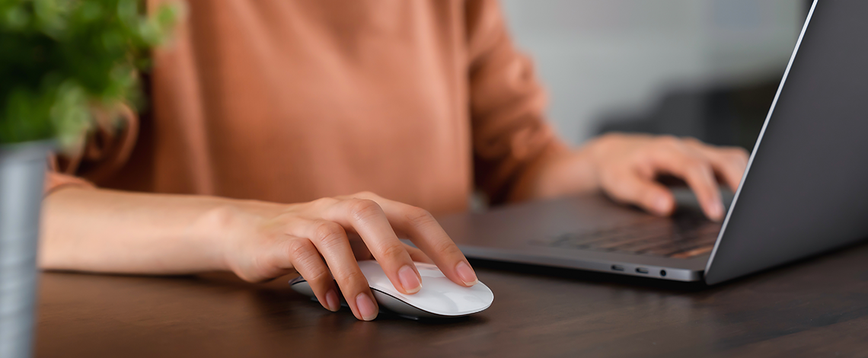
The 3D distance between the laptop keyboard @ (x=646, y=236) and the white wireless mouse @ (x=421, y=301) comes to 24.6 centimetres.
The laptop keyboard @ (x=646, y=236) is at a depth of 69.6 centimetres.
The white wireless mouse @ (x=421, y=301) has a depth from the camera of 50.4 centimetres.
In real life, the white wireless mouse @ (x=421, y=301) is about 10.3 centimetres long.
